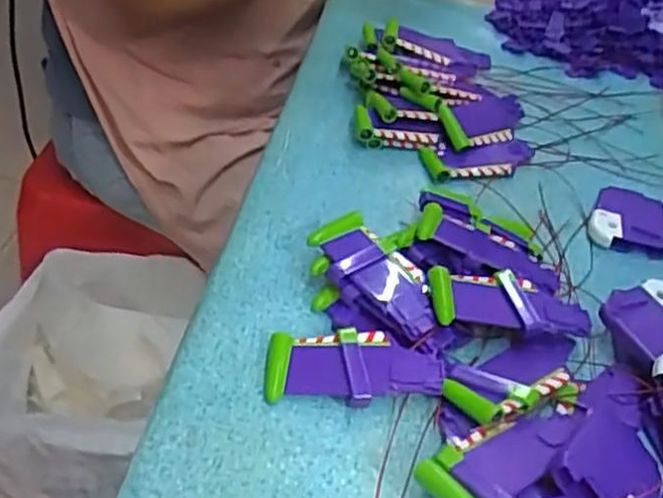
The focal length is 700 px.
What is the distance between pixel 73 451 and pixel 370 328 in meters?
0.430

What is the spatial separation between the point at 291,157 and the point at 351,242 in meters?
0.126

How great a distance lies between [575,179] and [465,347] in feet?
0.629

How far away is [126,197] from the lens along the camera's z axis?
31.48 inches

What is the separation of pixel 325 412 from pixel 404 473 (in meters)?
0.050

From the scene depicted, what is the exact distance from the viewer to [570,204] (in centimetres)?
48.4

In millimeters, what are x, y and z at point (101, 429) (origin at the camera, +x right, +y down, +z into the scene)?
(-223, 174, 702)

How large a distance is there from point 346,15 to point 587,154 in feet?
0.887

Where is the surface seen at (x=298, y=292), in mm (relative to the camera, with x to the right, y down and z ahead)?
(-19, 25, 413)

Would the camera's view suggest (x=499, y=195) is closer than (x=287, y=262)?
No

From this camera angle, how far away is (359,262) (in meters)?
0.396

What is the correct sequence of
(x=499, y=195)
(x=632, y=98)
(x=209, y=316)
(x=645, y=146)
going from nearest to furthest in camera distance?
1. (x=209, y=316)
2. (x=499, y=195)
3. (x=645, y=146)
4. (x=632, y=98)

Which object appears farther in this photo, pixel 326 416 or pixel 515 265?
pixel 515 265

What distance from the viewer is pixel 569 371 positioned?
37.1 centimetres

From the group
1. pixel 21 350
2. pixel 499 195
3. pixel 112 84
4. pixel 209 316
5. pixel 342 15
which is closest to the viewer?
pixel 209 316

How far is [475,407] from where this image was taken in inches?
13.50

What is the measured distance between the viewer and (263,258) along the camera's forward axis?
43.4cm

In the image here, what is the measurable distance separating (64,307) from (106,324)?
0.192 ft

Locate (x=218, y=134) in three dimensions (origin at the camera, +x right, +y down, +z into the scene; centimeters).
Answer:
(-12.0, -12.2, 74.7)

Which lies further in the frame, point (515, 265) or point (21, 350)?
point (21, 350)

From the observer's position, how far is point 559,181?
1.651 feet

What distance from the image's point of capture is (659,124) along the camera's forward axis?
56.3 centimetres

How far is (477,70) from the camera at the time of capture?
608 millimetres
